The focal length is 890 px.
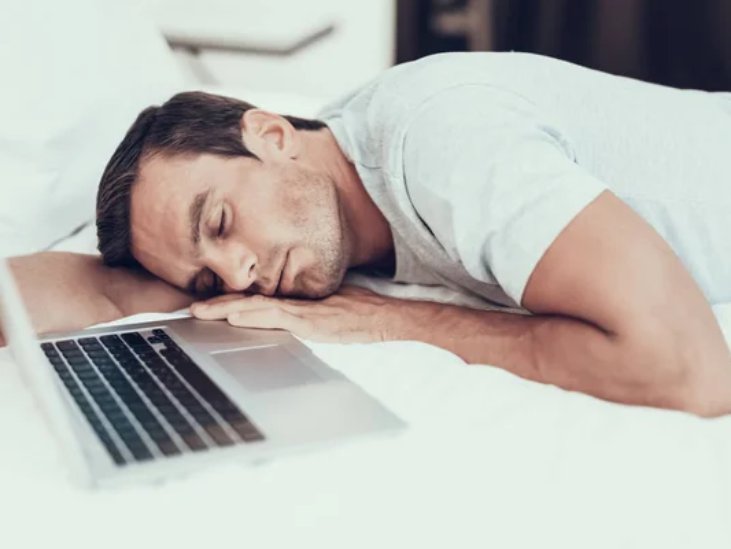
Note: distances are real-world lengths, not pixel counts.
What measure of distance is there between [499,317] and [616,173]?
0.77 ft

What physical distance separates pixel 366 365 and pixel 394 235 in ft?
0.94

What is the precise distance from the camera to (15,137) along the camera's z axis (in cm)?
141

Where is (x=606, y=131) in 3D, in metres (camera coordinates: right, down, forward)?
(0.30, -0.18, 1.11)

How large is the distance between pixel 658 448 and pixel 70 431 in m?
0.46

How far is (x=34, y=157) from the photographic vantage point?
4.69ft

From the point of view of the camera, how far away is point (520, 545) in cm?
59

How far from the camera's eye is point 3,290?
2.30 feet

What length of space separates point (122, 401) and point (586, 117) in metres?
0.66

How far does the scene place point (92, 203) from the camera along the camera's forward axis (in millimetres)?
1494

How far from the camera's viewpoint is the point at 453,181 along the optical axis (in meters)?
0.94

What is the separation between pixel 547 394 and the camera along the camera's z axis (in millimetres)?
852

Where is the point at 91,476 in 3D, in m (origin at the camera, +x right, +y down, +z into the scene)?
(-0.20, 0.15, 0.65)

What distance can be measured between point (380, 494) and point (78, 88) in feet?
3.62

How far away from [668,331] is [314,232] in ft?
1.57

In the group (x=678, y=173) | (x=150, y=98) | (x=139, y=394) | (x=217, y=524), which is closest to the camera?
(x=217, y=524)

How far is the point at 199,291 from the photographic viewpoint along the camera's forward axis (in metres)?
1.21

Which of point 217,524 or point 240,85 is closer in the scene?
point 217,524

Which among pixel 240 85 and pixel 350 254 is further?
pixel 240 85

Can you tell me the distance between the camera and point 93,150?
1499 millimetres

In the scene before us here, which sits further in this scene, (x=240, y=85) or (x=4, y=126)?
(x=240, y=85)

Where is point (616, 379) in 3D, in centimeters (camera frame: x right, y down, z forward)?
(24, 10, 86)

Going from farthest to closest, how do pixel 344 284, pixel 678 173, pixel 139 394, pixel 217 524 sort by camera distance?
pixel 344 284 → pixel 678 173 → pixel 139 394 → pixel 217 524
